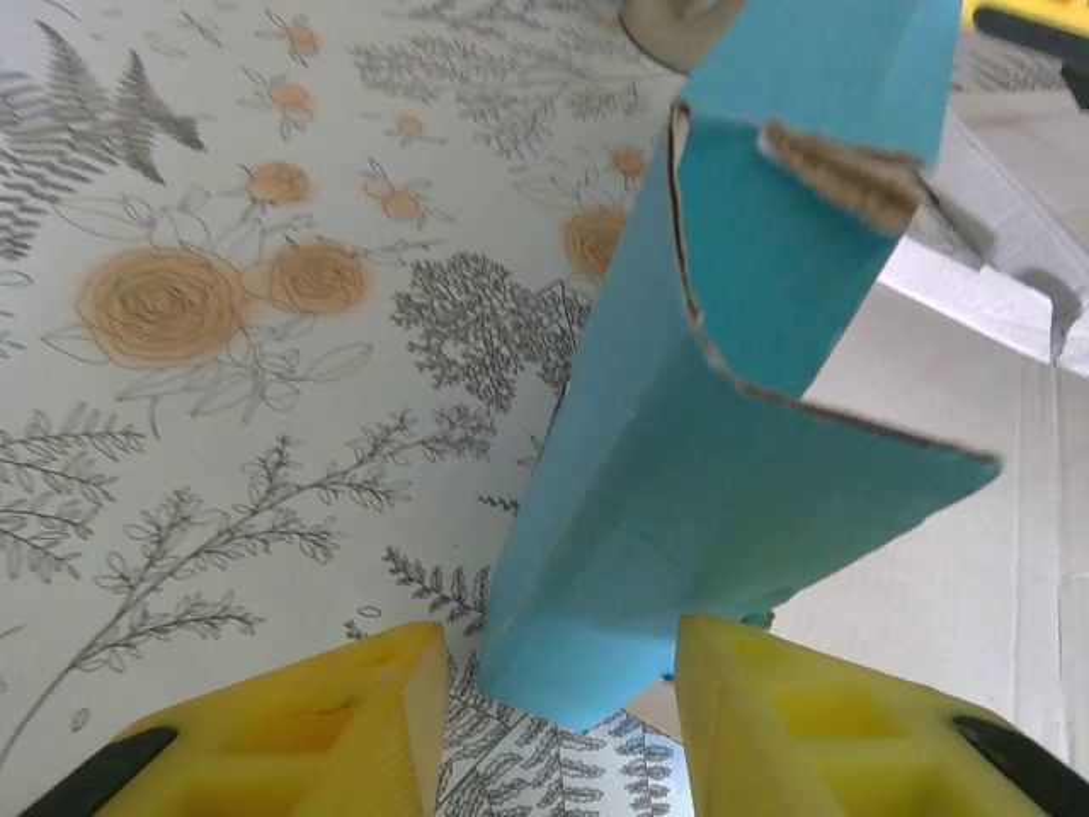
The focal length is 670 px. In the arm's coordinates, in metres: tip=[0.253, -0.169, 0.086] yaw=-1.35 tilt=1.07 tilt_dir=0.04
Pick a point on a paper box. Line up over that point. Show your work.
Paper box: pixel (681, 428)
Going straight down, the gripper lands at: (466, 728)
Offset right in the picture ≈ -0.001 m
Offset up in the picture ≈ 0.012 m
Picture right, in the arm's axes = (cos(yaw), sin(yaw)) = (cos(-1.35), sin(-1.35)) = (0.219, -0.976)
Picture up, in the arm's axes = (-sin(yaw), cos(yaw)) = (0.976, 0.219)
Move = offset right × picture right + offset up × picture up = -0.001 × (0.219, -0.976) + 0.012 × (0.976, 0.219) = (0.011, 0.004) m
New position = tip + move = (0.253, -0.169) + (0.011, 0.004) = (0.264, -0.165) m
Length of the move = √(0.011² + 0.004²) = 0.012 m
Lined up before the move (within 0.02 m)? 0.012 < 0.02, so yes
